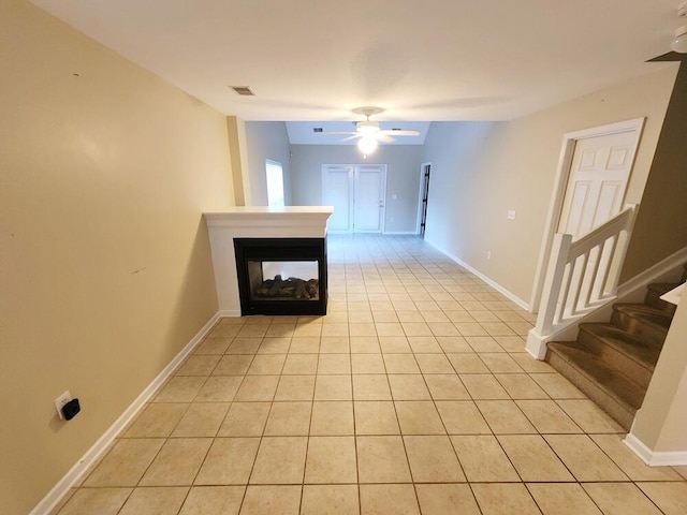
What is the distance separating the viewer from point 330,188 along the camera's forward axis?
7816 mm

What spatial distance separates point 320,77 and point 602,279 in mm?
2871

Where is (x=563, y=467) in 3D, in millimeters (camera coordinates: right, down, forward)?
(1209, 1156, 1518)

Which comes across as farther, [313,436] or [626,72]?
[626,72]

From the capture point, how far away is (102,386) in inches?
63.6

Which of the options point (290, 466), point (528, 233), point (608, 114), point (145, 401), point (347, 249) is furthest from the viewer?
point (347, 249)

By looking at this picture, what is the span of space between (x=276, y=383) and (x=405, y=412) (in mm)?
982

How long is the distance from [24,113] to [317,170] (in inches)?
265

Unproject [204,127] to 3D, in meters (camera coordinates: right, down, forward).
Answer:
(-1.42, -1.33, 2.82)

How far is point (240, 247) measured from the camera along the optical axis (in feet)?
9.83

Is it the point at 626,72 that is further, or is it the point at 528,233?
the point at 528,233

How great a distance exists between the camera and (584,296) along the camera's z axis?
265cm

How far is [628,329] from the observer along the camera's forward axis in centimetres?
221

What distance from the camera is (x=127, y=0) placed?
1.19 meters

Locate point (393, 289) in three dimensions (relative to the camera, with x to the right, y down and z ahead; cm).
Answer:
(73, 47, 405)

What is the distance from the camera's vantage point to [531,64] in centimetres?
186

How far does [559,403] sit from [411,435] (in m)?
1.14

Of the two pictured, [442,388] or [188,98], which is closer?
[442,388]

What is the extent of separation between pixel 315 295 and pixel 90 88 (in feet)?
8.17

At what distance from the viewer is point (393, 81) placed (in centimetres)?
218

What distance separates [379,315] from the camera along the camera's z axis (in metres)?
3.24

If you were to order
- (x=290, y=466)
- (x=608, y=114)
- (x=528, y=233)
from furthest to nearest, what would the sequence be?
(x=528, y=233) > (x=608, y=114) > (x=290, y=466)

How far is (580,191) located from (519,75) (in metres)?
1.41
